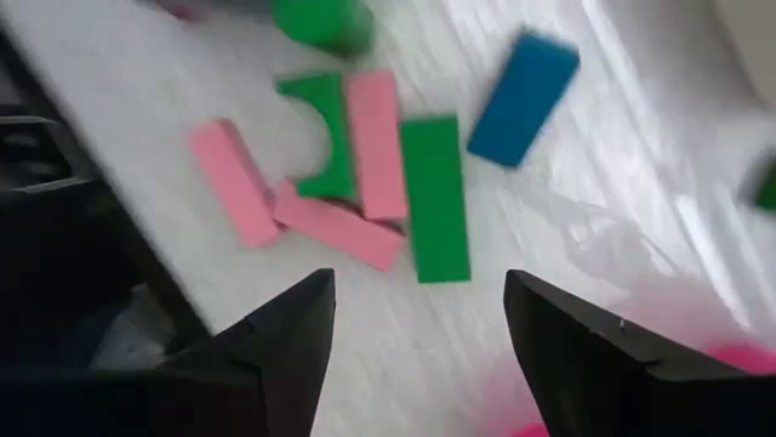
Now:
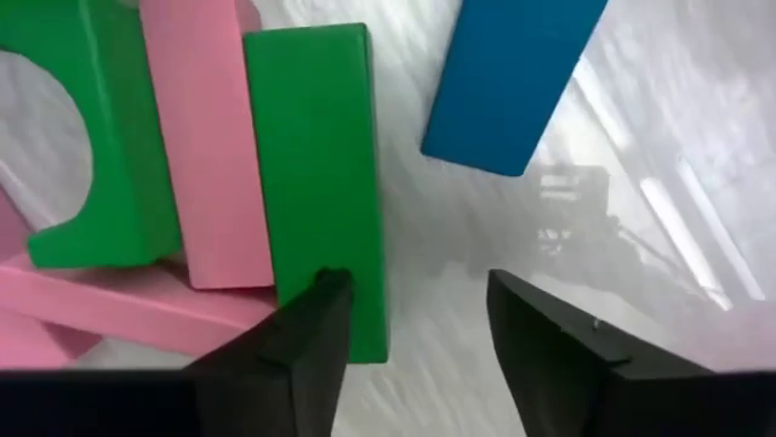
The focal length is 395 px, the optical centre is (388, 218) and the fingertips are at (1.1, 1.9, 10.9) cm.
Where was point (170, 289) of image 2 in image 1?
[350, 217]
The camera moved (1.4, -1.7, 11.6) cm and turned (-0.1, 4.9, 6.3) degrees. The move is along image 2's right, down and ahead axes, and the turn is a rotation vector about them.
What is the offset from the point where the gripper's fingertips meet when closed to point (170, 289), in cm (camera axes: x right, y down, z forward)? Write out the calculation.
Same point in image 1: (350, 217)
Lens distortion: small
Without the rotation = (350, 217) rotated by (0.1, -4.9, -6.3) degrees = (316, 222)
Parallax in x = 316 - 170 = 146 px
Pixels from centre = 316 - 388 = -72 px
Depth = (focal length * move right - pixels from centre * move ahead) / parallax = (395 * 1.4 - (-72) * 11.6) / 146 = (553 - (-835.2)) / 146 = 1388.2 / 146 = 9.5 cm
Right of the camera = (x - centre x) * depth / focal length = (170 - 388) * 9.5 / 395 = -5.2 cm
Down from the camera = (y - centre y) * depth / focal length = (289 - 218) * 9.5 / 395 = 1.7 cm
Offset = (right, down, depth) - fingertips = (-5.2, 1.7, 9.5) - (1.1, 1.9, 10.9) = (-6.3, -0.2, -1.4) cm
Would the fingertips close on that exact spot? no
